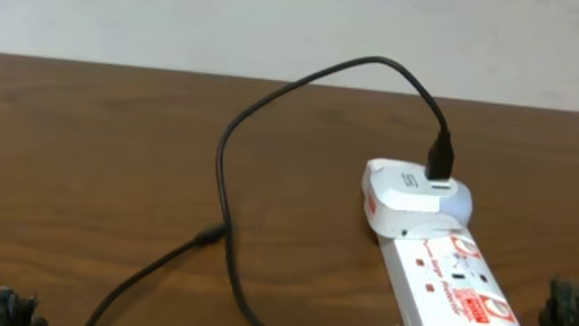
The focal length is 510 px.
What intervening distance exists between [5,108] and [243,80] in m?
0.260

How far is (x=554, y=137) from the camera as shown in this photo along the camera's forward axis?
588mm

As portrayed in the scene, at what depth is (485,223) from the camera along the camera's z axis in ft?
1.408

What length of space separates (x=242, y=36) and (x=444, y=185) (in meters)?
0.329

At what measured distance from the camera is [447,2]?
587mm

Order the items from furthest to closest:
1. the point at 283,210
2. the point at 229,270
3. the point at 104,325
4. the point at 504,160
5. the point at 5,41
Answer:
1. the point at 5,41
2. the point at 504,160
3. the point at 283,210
4. the point at 229,270
5. the point at 104,325

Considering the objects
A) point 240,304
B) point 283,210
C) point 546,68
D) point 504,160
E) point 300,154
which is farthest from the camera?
point 546,68

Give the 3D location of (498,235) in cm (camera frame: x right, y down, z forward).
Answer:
(16.8, 5.9, 41.7)

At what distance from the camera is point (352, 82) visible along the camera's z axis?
0.636 metres

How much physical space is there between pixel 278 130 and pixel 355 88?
165 millimetres

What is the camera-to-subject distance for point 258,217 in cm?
39.0

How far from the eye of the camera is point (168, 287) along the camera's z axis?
32.1 centimetres

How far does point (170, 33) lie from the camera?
586 millimetres

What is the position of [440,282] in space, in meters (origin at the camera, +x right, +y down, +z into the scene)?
(0.094, 0.075, 0.323)

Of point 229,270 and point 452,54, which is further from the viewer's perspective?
point 452,54

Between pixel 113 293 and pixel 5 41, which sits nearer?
pixel 113 293

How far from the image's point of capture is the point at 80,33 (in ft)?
1.900

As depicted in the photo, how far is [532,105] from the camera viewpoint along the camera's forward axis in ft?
2.176

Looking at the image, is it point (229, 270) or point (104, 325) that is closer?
point (104, 325)

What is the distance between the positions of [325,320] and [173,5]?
1.332ft

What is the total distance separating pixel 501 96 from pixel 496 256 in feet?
1.058

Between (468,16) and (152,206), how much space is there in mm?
430

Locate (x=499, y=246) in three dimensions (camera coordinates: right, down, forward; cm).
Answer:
(16.5, 6.6, 40.5)
